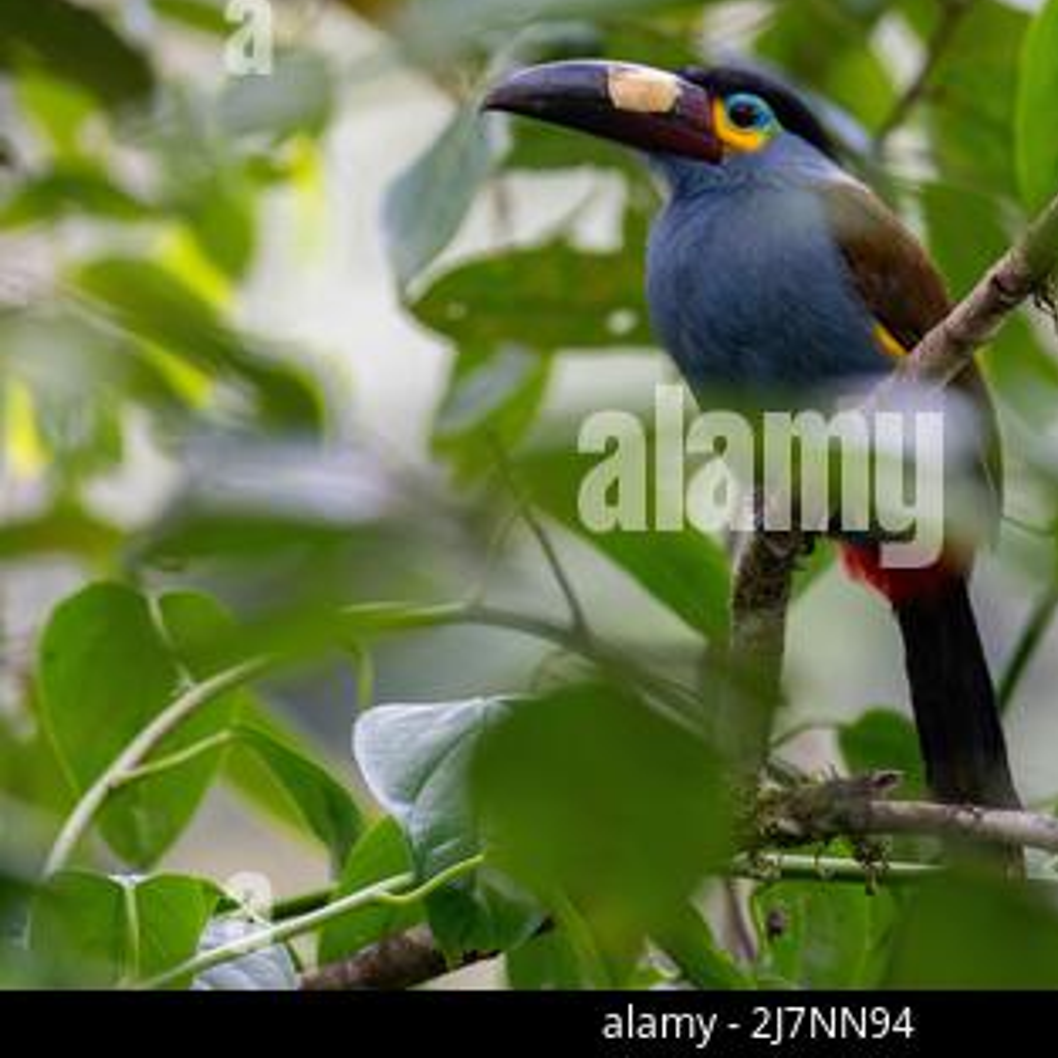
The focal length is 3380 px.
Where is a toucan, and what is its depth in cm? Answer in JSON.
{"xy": [796, 319], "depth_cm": 144.0}
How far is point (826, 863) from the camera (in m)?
1.107
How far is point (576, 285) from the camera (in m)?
1.449
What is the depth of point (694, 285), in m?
1.441
